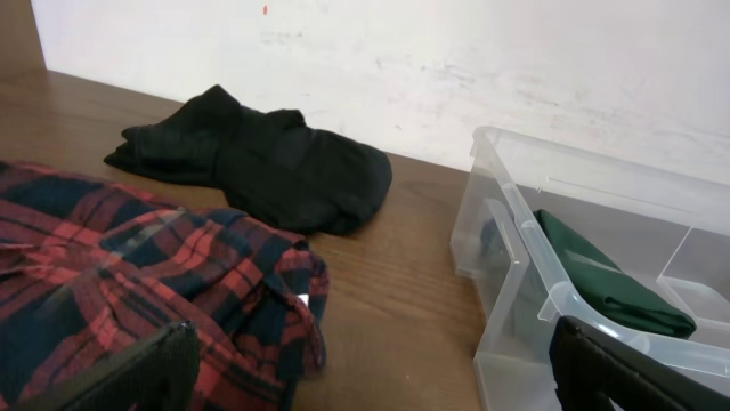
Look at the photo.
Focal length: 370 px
Operator: How far into the scene is pixel [348, 289], counting from the camera (cm)? Leave out the unit.
Robot: 33.8
Operator: what depth is pixel [273, 270] at
Measure in cm. Leave out the unit.
Robot: 25.5
Operator: Pixel [7, 159] is how far from the camera (cm)? Leave out the unit.
Robot: 38.2
Operator: Please identify which of pixel [76, 160] and pixel [83, 340] is nearest the camera.
Robot: pixel [83, 340]
Operator: what is distance between pixel [83, 340] and pixel [327, 95]
Measure in cm. Leave out the unit.
Robot: 47.1
Operator: What distance separates pixel [193, 123] from the camera (cm)? Leave out the unit.
Robot: 41.6
Operator: Estimate how far from the lens pixel [327, 95] is. Measure in cm. Leave out the unit.
Robot: 58.2
